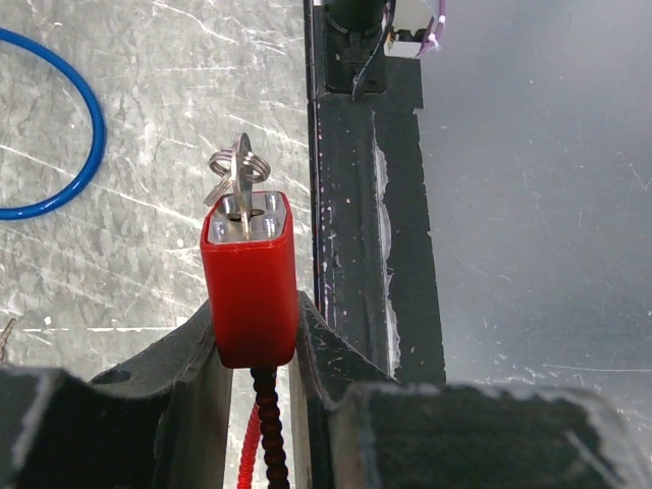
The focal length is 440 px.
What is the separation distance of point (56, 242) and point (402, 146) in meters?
0.376

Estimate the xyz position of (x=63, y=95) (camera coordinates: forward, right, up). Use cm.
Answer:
(44.4, -28.0, 16.0)

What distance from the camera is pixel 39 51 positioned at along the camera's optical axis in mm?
438

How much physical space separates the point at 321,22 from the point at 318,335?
0.505 meters

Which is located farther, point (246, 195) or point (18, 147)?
point (18, 147)

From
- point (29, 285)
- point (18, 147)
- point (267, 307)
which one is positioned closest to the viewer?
point (267, 307)

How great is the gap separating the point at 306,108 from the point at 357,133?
0.064 meters

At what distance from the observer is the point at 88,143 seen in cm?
43.7

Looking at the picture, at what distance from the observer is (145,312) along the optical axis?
0.407 m

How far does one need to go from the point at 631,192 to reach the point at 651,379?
0.210m

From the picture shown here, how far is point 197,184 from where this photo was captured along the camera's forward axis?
0.448 metres

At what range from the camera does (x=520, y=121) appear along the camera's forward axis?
53.9cm

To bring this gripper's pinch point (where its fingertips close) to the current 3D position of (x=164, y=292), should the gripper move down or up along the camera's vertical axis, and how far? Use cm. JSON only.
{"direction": "down", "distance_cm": 2.9}

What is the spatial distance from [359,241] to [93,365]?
0.934 feet

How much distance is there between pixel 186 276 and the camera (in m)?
0.423

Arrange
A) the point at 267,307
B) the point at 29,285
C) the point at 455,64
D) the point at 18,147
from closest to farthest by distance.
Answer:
the point at 267,307
the point at 29,285
the point at 18,147
the point at 455,64

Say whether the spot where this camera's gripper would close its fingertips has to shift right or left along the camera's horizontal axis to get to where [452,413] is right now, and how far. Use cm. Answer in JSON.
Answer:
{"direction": "right", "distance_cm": 3.0}

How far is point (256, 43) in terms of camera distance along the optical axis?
50.3cm

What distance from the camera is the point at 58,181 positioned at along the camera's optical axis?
421 mm

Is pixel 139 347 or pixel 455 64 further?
pixel 455 64

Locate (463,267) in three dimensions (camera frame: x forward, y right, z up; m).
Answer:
(0.478, 0.143, -0.024)

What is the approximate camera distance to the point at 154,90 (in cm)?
46.5

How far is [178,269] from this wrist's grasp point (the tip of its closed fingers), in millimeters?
302

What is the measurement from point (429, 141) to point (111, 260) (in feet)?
1.194

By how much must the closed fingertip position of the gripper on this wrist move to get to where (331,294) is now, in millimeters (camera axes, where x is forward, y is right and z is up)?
(297, 25, -32)

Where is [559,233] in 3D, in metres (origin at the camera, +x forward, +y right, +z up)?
(0.511, 0.257, 0.012)

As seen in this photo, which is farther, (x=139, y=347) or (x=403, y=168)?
(x=403, y=168)
